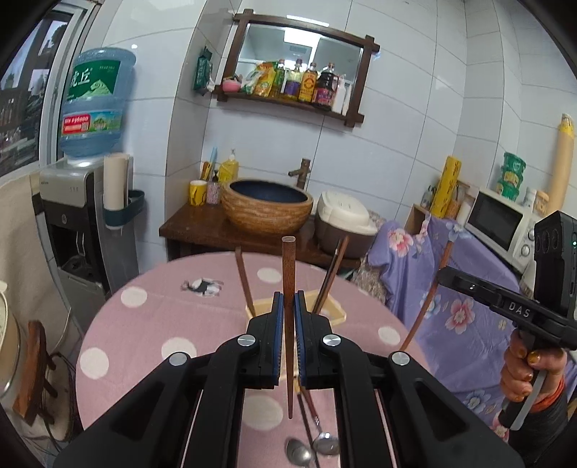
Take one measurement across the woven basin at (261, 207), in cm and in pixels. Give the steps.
Actual size ≈ 34.5 cm
Edges: (221, 200), (309, 214)
Apparent size = √((309 - 221)² + (214 - 200)²) = 89 px
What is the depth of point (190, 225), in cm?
80.2
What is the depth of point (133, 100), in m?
0.548
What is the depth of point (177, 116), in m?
0.656
